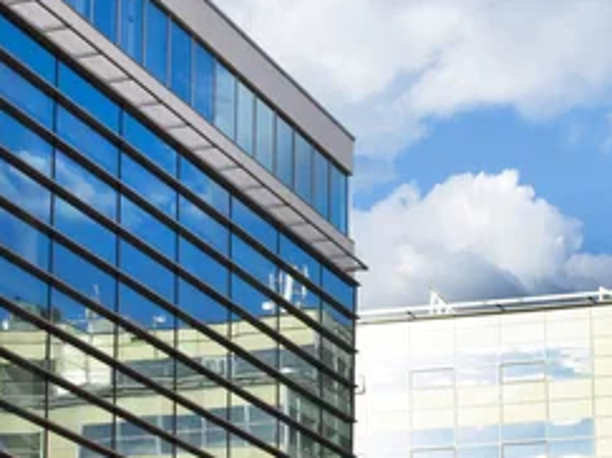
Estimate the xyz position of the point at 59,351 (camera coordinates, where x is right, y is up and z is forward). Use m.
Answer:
(-4.69, -2.32, 42.18)

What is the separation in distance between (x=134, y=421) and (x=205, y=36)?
388 inches

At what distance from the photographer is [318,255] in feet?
184

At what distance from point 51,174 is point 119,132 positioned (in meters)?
3.45

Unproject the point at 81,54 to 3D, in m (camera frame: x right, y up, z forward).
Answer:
(-4.48, 3.49, 44.36)

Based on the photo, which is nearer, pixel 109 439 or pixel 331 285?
pixel 109 439

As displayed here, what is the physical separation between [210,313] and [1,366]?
10.1 meters

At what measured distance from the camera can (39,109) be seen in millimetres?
42564

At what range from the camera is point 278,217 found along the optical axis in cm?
5363

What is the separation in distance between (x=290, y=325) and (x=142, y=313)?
8368 mm

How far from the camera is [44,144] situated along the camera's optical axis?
42.6m

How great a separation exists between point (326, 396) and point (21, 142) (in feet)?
52.3

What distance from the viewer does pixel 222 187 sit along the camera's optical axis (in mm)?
50712

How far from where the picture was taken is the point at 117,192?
45.5 m

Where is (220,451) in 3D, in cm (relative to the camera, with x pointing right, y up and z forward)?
(-189, -492, 4900)

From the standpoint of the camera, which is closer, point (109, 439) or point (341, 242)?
point (109, 439)

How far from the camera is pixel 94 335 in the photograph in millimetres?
43846

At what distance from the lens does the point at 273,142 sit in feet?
177

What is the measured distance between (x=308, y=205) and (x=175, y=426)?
1025cm

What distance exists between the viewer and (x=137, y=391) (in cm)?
4544
